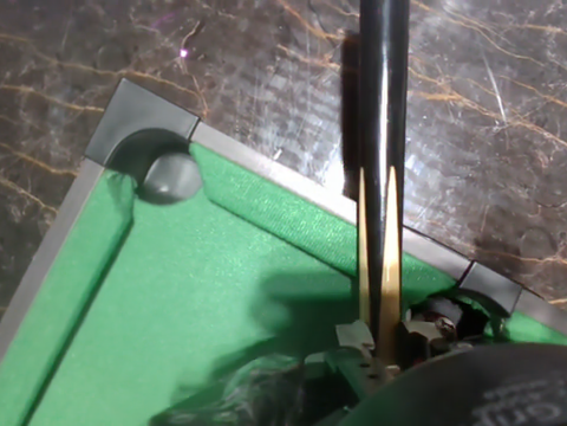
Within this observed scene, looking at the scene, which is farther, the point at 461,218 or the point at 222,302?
the point at 461,218

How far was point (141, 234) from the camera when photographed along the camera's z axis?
248mm

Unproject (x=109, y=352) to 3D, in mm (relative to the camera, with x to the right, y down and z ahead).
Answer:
(-80, 64, 248)

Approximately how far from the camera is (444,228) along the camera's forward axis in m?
0.294

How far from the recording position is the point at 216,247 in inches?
9.67

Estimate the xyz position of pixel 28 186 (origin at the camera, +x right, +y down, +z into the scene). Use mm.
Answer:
(-146, -15, 311)

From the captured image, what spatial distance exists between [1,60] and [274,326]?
0.729 ft

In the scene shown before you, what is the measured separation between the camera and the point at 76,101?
31.0cm

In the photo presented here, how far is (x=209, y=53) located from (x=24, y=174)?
0.127 meters

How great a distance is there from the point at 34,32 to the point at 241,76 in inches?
4.83

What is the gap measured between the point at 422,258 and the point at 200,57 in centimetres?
17.1

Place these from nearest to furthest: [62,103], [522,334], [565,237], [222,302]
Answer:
[522,334]
[222,302]
[565,237]
[62,103]

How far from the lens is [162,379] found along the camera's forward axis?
24.7 cm

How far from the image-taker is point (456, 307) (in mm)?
230

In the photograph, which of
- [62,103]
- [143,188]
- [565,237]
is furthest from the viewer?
[62,103]

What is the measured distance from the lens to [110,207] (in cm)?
23.5

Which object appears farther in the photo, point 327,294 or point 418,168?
point 418,168

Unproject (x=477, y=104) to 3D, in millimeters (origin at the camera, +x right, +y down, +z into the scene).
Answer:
(107, -59, 294)

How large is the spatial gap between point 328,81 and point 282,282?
0.401 feet

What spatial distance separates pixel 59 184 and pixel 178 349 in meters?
0.129

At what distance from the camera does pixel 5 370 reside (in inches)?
9.23

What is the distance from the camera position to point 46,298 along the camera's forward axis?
23.4cm
